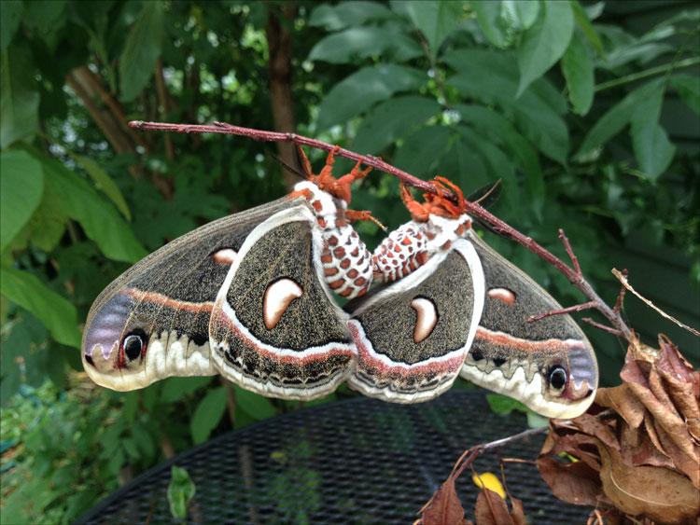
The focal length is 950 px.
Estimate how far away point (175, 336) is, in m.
0.263
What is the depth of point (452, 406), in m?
0.582
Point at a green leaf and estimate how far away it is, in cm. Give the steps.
Position in the image: (364, 45)
Edge pixels: (311, 49), (416, 43)
Span in pixels = √((416 − 311)² + (49 − 43)²) = 105 px
Physical span ≈ 5.3 cm
Distance = focal length × physical span ÷ span in pixels = 950 × 5.3 ÷ 105 = 48.0 cm
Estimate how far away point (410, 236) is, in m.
0.272
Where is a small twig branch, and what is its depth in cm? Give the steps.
Position in the image: (427, 187)
Edge pixels: (136, 120), (633, 333)
Span in pixels = √((633 − 136)² + (333 − 120)²) = 541 px
Physical span ≈ 14.4 cm
Distance = focal length × physical span ÷ span in pixels = 950 × 14.4 ÷ 541 = 25.3 cm
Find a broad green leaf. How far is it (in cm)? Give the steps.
Position in the image: (511, 145)
Edge pixels: (475, 105), (543, 205)
Span in pixels = √((543 − 475)² + (205 − 105)²) = 121 px
Physical span ≈ 5.7 cm
Distance = focal length × physical span ÷ span in pixels = 950 × 5.7 ÷ 121 = 44.8 cm
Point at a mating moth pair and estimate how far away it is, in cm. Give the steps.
Position in the image: (325, 345)
Edge pixels: (101, 297), (575, 323)
Span in pixels = √((575 − 101)² + (323 − 297)²) = 475 px
Physical span ≈ 13.7 cm
Distance = focal length × physical span ÷ span in pixels = 950 × 13.7 ÷ 475 = 27.4 cm
